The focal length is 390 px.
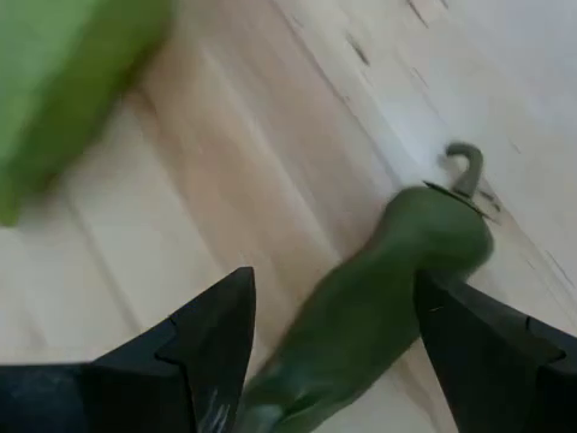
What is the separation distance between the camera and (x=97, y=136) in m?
0.174

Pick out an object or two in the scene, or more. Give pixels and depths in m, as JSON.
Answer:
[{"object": "dark green pepper", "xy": [373, 306], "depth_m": 0.123}]

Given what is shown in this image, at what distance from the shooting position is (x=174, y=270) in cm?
16.3

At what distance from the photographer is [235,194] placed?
160 millimetres

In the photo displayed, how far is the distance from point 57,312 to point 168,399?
149mm

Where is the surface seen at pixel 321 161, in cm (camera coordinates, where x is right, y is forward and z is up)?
(1.3, 15.3, 2.2)

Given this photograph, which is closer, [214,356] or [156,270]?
[214,356]

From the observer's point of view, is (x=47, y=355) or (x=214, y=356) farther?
(x=47, y=355)

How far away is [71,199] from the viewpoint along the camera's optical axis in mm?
175

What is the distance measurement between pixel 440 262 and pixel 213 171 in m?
0.095

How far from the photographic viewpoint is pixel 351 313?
0.123m

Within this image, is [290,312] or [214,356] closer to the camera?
[214,356]

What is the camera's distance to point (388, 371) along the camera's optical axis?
0.144 metres

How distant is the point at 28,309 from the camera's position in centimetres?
17.6

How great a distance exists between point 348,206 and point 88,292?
0.118m

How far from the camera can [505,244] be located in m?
0.138

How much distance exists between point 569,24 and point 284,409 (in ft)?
0.549

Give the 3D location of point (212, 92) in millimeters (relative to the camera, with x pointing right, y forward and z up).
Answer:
(-32, 164, 52)
